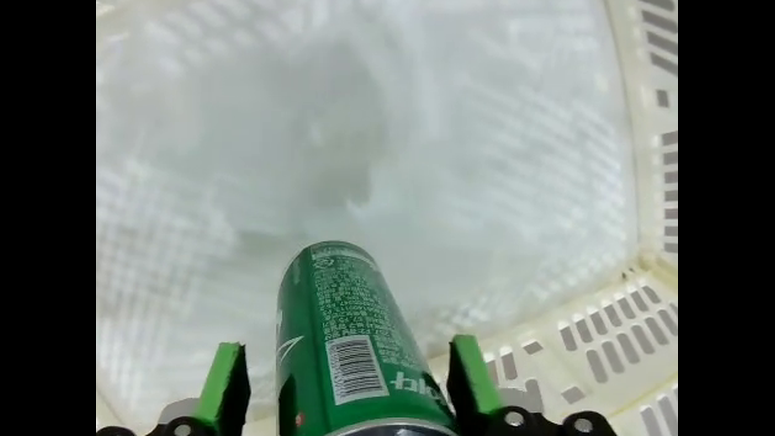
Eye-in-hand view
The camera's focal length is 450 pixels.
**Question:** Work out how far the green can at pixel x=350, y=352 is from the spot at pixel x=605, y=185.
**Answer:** 0.196 metres

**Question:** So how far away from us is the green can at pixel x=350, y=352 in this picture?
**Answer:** 0.122 metres

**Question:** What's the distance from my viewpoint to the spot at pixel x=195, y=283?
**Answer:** 0.209 metres

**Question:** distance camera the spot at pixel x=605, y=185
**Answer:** 0.246 metres

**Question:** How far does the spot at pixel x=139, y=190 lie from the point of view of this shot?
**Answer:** 0.188 metres

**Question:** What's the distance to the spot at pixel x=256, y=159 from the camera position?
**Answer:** 0.198 metres

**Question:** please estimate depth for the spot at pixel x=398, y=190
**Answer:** 0.218 metres

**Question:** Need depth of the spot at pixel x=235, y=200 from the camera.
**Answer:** 0.201 metres

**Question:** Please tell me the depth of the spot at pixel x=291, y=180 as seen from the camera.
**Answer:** 0.205 metres

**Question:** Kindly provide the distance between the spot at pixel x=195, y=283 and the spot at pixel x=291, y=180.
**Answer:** 0.073 metres

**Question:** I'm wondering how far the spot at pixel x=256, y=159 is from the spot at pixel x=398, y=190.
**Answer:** 0.070 metres

